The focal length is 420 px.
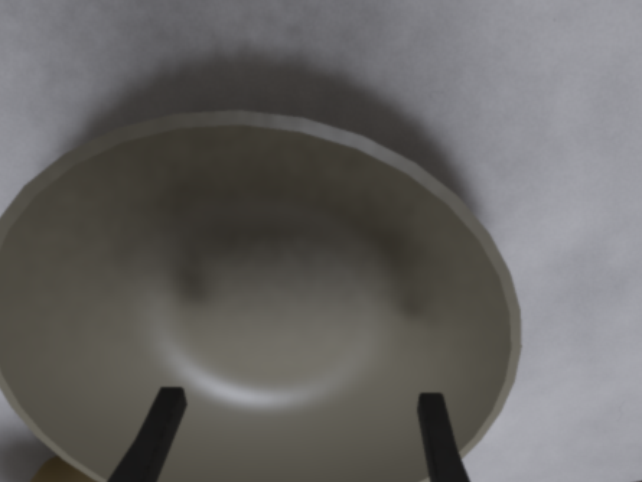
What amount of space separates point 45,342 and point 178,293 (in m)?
0.041

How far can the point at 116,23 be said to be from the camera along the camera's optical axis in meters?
0.116

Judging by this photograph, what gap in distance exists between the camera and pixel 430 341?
0.148 m

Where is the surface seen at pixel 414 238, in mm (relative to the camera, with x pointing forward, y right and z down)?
(127, 28, -1)

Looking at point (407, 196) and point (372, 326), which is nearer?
point (407, 196)

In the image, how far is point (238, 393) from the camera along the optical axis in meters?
0.174

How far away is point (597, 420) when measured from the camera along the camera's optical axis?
18.7 cm

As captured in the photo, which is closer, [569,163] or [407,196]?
[407,196]

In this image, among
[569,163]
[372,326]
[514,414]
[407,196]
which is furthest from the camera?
[514,414]

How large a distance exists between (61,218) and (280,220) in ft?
0.197

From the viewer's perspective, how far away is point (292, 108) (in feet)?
0.412

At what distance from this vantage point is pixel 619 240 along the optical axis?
0.144 metres

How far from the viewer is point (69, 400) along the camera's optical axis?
0.476 feet

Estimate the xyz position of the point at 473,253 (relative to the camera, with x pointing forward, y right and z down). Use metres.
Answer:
(0.111, 0.041, 0.003)

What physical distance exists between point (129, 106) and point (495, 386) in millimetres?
139

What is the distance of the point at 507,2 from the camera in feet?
0.367

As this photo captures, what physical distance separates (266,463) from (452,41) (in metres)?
0.165
